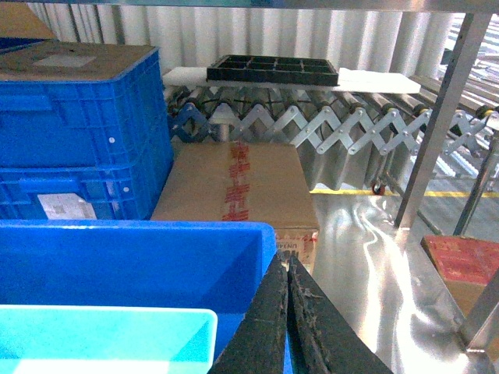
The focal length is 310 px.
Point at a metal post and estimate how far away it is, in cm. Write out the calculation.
Location: (437, 117)
Edges: (431, 115), (450, 122)
Apparent size = sqrt((450 - 431)**2 + (122 - 115)**2) = 20 px
Real size ~ 4.8 cm
Depth = focal length * real size / apparent size = 310 * 4.8 / 20 = 74.4 cm
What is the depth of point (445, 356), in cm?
61.9
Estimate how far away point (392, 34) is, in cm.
138.9
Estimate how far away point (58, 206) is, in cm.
63.3
